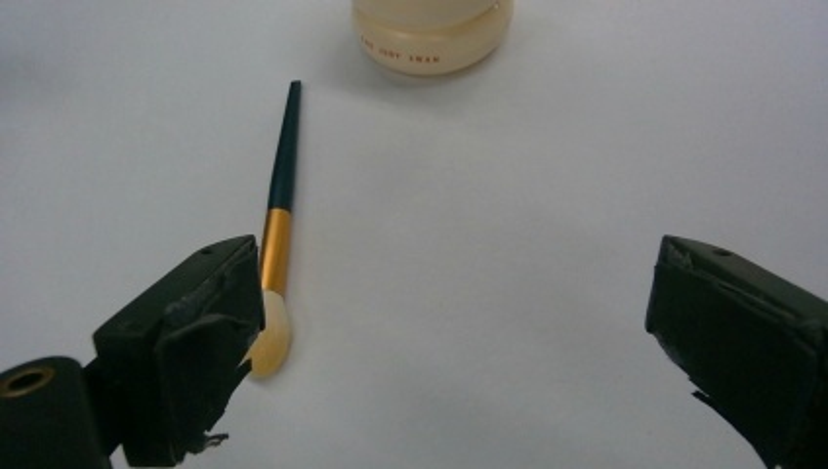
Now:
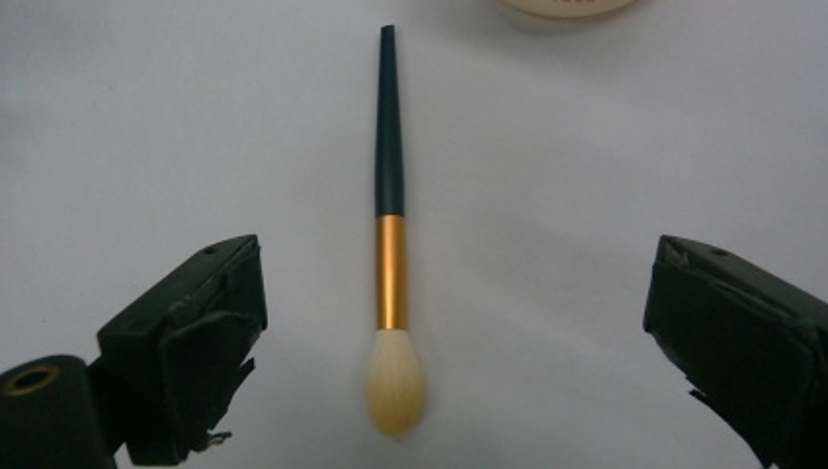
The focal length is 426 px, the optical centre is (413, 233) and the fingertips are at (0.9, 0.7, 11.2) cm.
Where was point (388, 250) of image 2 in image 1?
[273, 234]
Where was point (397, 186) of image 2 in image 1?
[287, 188]
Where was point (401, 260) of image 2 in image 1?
[284, 244]
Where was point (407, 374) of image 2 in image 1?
[275, 327]
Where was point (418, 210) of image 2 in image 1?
[306, 209]
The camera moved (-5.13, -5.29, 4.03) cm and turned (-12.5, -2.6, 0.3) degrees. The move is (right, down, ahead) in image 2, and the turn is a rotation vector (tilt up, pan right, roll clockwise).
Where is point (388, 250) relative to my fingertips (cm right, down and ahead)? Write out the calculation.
Same point in image 1: (273, 234)
Lens distortion: small
Without the rotation = (273, 234) rotated by (12.5, 2.6, -0.3) degrees = (291, 141)
Disparity in y = 141 − 250 = -109 px
Pixels from centre = 141 − 233 = -92 px
Depth = (focal length × move down − pixels from centre × move ahead) ÷ disparity = (426 × (-5.29) − (-92) × 4.03) ÷ (-109) = (-2253.54 − (-370.76)) ÷ (-109) = -1882.78 ÷ (-109) = 17.3 cm
Right of the camera = (x − centre x) × depth ÷ focal length = (388 − 413) × 17.3 ÷ 426 = -1.0 cm
Down from the camera = (y − centre y) × depth ÷ focal length = (250 − 233) × 17.3 ÷ 426 = 0.7 cm
Offset = (right, down, depth) − fingertips = (-1.0, 0.7, 17.3) − (0.9, 0.7, 11.2) = (-1.9, 0.0, 6.1) cm
Would the fingertips close on that exact spot? no
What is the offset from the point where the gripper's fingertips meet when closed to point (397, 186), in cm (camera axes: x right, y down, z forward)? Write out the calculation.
Same point in image 1: (287, 188)
Lens distortion: small
Without the rotation = (287, 188) rotated by (12.5, 2.6, -0.3) degrees = (302, 92)
Disparity in x = 302 − 397 = -95 px
Pixels from centre = 302 − 413 = -111 px
Depth = (focal length × move right − pixels from centre × move ahead) ÷ disparity = (426 × (-5.13) − (-111) × 4.03) ÷ (-95) = (-2185.38 − (-447.33)) ÷ (-95) = -1738.05 ÷ (-95) = 18.3 cm
Right of the camera = (x − centre x) × depth ÷ focal length = (397 − 413) × 18.3 ÷ 426 = -0.7 cm
Down from the camera = (y − centre y) × depth ÷ focal length = (186 − 233) × 18.3 ÷ 426 = -2.0 cm
Offset = (right, down, depth) − fingertips = (-0.7, -2.0, 18.3) − (0.9, 0.7, 11.2) = (-1.6, -2.7, 7.1) cm
Would the fingertips close on that exact spot? no
